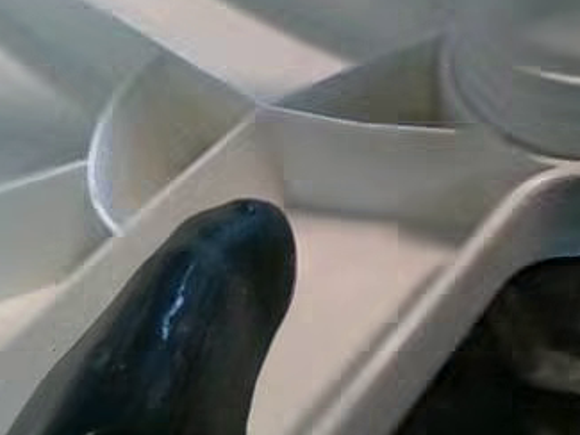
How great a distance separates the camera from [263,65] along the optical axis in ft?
0.627

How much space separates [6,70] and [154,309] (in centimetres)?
16.2

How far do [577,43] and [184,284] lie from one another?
0.241 ft

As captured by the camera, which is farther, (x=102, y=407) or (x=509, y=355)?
(x=509, y=355)

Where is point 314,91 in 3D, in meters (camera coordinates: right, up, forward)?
(0.005, 0.026, 0.151)

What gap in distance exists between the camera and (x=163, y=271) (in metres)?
0.076

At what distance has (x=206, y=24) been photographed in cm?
20.8

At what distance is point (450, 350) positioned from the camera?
0.407 ft

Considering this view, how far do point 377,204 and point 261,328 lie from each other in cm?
6.1

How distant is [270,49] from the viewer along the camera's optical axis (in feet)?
0.638

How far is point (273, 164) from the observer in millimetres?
150

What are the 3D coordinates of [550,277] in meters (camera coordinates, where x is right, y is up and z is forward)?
(0.048, -0.011, 0.132)

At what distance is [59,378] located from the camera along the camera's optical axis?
0.220ft

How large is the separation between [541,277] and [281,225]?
2.43 inches

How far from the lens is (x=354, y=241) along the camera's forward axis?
0.146 metres

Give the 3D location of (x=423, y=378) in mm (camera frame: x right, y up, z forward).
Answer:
(22, -27, 121)

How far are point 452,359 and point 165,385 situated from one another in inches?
2.73

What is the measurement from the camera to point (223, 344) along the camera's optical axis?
0.253 feet
